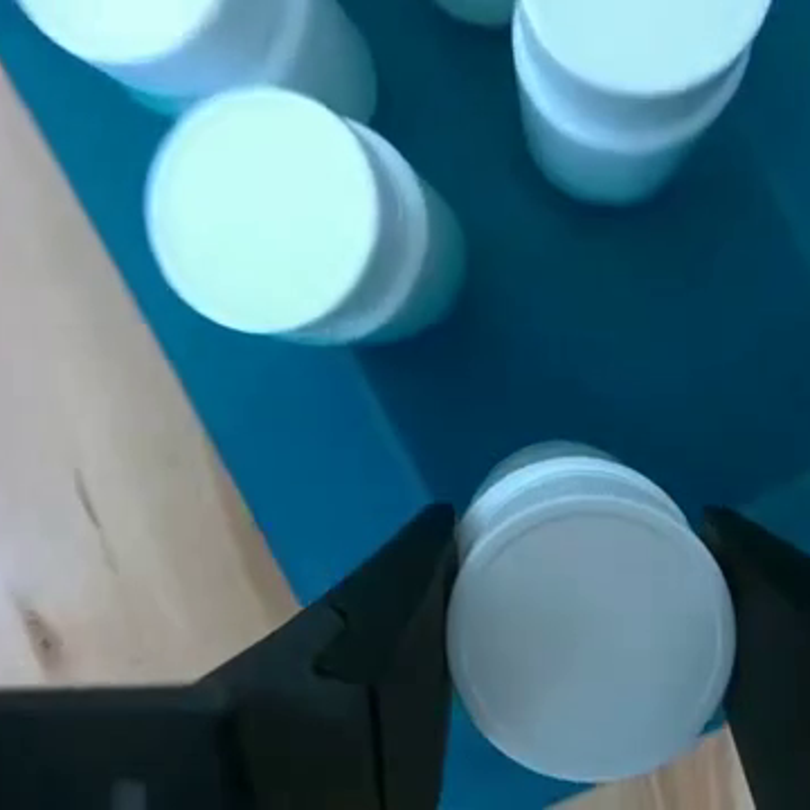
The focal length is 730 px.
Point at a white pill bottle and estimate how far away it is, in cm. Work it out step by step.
Location: (590, 613)
Endpoints: (451, 597), (735, 631)
Apparent span = √((735 - 451)² + (631 - 597)²) = 286 px
Real span ≈ 3.4 cm
Distance from the camera = focal length · real span / apparent span = 730 · 3.4 / 286 = 8.7 cm
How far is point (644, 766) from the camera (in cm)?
8.8
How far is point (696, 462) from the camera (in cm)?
17.7
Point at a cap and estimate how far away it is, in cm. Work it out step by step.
Location: (590, 561)
Endpoints: (448, 639), (734, 639)
Apparent span = 734 - 448 = 286 px
Real span ≈ 3.4 cm
Distance from the camera = focal length · real span / apparent span = 730 · 3.4 / 286 = 8.7 cm
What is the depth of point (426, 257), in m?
0.132
